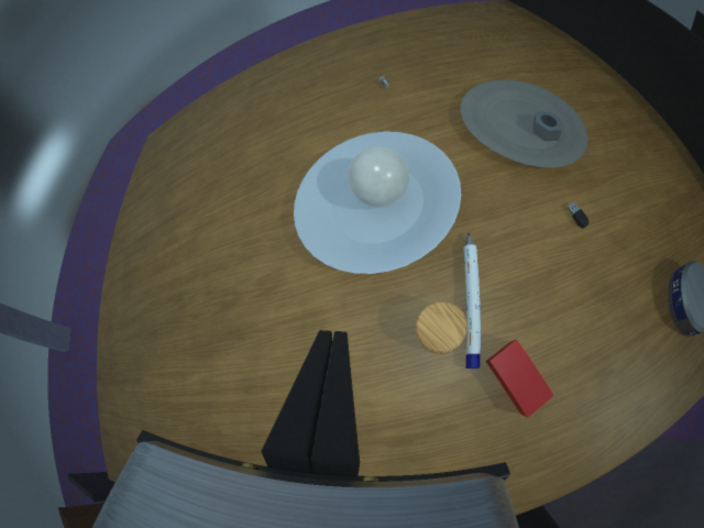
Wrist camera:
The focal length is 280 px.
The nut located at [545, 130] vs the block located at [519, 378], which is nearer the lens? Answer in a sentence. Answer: It's the block.
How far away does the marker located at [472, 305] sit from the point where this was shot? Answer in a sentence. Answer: It's 23.6 centimetres away.
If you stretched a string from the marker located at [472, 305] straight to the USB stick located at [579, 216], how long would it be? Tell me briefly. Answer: Best guess: 16.7 centimetres.
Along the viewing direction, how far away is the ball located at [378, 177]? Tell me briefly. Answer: Roughly 25.5 centimetres from the viewpoint.
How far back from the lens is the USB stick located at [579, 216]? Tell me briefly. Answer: 23.1 centimetres.
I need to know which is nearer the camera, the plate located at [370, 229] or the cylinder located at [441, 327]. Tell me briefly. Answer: Closer: the cylinder
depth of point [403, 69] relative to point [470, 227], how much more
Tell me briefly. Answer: Around 13.4 centimetres deeper.
